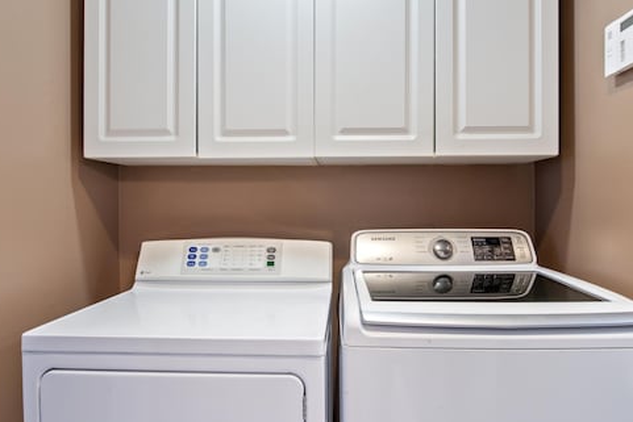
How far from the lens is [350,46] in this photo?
135 cm

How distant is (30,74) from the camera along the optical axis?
4.01 feet

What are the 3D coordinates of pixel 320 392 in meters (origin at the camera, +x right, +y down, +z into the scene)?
(0.01, 0.39, 0.90)

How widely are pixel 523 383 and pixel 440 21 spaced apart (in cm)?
107

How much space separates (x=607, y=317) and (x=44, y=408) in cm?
123

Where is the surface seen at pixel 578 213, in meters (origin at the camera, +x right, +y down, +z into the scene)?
(0.84, 0.01, 1.33)

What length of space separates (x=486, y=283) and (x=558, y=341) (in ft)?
1.42

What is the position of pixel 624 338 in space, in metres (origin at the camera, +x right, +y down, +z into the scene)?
(0.63, 0.26, 0.85)

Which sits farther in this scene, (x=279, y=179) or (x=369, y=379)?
(x=279, y=179)

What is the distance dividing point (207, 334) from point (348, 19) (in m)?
1.05

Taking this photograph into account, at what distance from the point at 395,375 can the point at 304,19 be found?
3.61 feet

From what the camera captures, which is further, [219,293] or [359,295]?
[219,293]

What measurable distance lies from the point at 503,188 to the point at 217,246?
3.77ft

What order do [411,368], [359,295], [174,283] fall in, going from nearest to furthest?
[411,368] → [359,295] → [174,283]

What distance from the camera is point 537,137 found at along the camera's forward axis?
52.5 inches

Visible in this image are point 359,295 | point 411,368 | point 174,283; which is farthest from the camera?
point 174,283

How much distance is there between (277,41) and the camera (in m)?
1.37

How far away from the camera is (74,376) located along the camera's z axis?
92 centimetres

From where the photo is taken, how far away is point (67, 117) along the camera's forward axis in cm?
139

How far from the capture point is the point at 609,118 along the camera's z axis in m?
1.15

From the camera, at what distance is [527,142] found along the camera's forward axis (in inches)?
52.7

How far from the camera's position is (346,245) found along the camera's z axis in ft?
5.56

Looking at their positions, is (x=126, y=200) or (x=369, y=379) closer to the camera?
(x=369, y=379)
